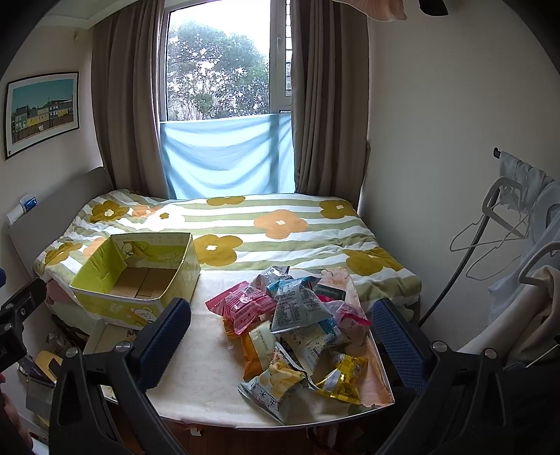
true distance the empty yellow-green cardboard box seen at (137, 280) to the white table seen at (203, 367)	13 inches
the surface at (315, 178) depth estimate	58 inches
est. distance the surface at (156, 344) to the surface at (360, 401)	13 inches
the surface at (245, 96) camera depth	53 inches
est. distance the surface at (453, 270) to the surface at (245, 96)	65 inches
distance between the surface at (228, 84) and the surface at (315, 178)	39 inches
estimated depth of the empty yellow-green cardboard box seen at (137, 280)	20 inches
